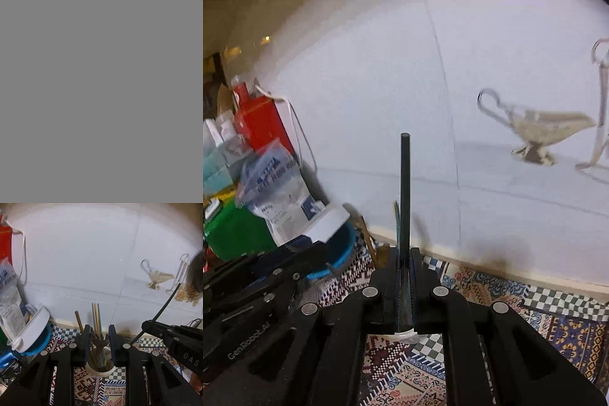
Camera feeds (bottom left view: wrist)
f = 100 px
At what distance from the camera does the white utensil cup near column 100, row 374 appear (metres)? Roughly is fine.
I'd say 0.19 m.
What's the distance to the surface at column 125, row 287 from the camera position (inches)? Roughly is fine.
About 11 in from the camera.
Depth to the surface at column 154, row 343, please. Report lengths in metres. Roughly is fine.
Roughly 0.39 m from the viewpoint.
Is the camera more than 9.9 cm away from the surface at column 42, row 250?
yes
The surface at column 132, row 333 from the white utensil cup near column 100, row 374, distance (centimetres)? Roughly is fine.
I get 25 cm.
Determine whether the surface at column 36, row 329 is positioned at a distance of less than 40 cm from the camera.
yes
